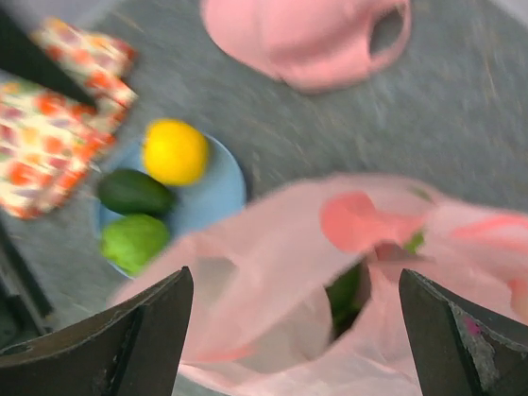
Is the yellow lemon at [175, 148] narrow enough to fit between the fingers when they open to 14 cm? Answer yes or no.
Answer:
Yes.
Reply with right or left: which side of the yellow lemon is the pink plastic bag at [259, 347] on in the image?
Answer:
right
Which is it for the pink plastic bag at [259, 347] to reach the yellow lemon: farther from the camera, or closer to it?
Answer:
farther
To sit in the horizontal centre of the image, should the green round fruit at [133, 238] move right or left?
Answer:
right
